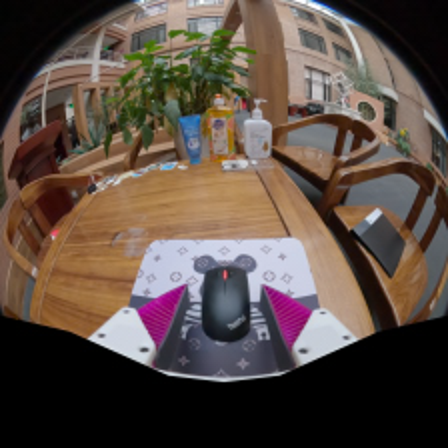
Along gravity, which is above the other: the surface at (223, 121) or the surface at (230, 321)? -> The surface at (223, 121).
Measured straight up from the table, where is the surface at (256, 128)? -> 10.4 cm.
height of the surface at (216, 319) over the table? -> 2.7 cm.
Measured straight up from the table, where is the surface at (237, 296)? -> 2.9 cm.
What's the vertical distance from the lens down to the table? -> 21.1 cm.
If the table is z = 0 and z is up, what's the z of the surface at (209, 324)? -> 2.0 cm.
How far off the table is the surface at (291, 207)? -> 0.0 cm.
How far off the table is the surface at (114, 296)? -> 0.0 cm.
